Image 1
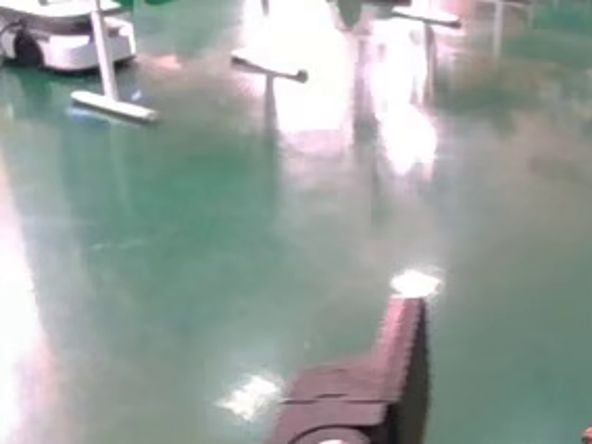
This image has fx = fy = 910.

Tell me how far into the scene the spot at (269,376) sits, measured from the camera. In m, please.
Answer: approximately 2.31 m
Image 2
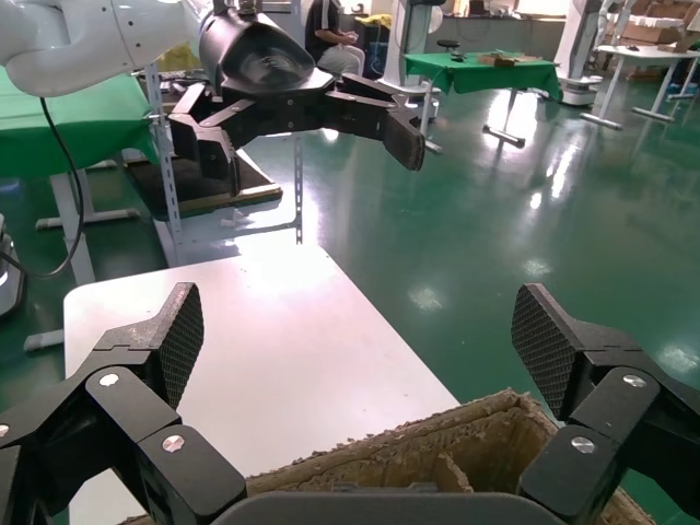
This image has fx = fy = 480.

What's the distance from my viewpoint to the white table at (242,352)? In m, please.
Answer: approximately 0.86 m
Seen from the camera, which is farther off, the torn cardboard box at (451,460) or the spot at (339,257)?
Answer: the spot at (339,257)
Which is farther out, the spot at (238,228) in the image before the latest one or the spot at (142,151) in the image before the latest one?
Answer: the spot at (142,151) in the image before the latest one
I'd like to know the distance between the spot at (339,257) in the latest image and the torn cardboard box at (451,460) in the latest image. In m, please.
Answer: approximately 2.05 m
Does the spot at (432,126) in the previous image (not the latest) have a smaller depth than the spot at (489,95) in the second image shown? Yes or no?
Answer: yes
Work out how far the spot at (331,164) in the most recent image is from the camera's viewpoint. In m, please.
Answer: approximately 3.52 m
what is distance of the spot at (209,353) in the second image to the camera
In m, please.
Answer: approximately 0.85 m
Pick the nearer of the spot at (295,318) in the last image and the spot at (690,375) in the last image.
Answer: the spot at (295,318) in the last image
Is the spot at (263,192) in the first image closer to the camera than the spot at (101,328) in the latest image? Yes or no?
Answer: no
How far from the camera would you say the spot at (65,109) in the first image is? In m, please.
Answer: approximately 4.30 m
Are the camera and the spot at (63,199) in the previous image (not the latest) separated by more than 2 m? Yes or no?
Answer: yes
